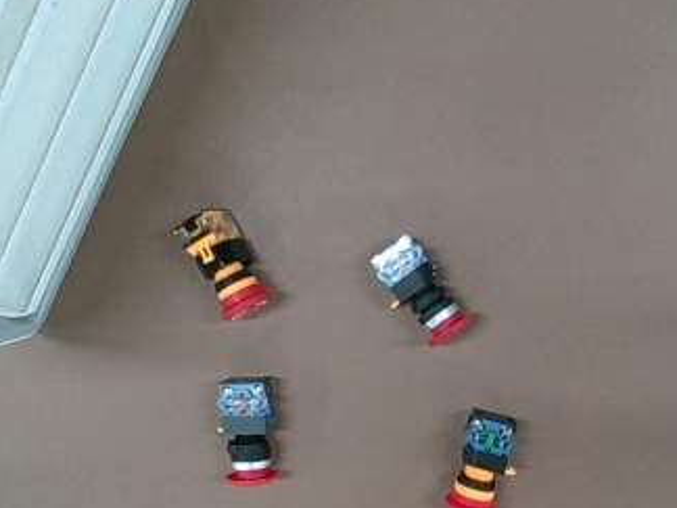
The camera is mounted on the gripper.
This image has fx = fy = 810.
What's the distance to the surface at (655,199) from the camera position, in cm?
The camera is 57.0 centimetres from the surface at (655,199).
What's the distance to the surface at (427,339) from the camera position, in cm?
The camera is 59.7 centimetres from the surface at (427,339).
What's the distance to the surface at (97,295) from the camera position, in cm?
The camera is 63.0 centimetres from the surface at (97,295).
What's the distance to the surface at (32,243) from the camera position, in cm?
The camera is 58.2 centimetres from the surface at (32,243).
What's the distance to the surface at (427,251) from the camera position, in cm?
The camera is 59.4 centimetres from the surface at (427,251).
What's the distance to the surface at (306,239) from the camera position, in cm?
The camera is 60.6 centimetres from the surface at (306,239).
